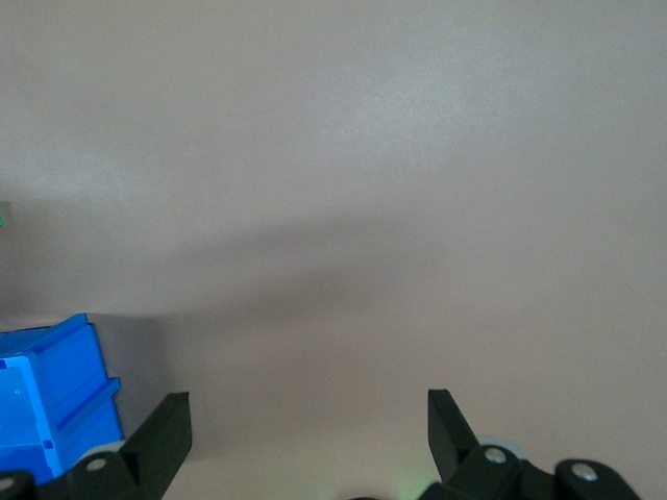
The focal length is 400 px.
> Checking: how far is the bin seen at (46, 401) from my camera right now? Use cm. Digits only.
51.7
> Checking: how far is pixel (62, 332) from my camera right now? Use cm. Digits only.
58.2
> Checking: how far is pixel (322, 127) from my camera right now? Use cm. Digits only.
55.6
